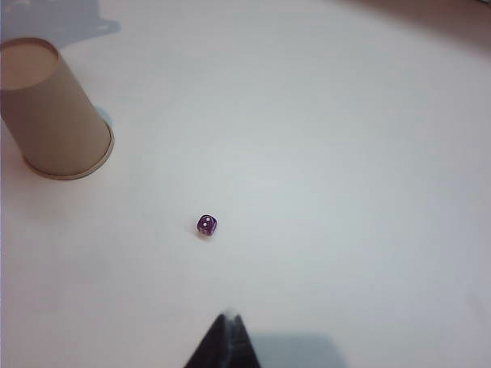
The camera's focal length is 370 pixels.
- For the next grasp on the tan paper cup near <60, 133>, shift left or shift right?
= left
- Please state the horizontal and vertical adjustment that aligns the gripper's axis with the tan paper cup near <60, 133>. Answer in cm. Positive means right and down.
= [-14.9, 3.9]
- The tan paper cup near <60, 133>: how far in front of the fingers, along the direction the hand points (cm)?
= 18.9
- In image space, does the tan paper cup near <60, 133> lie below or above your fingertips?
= above
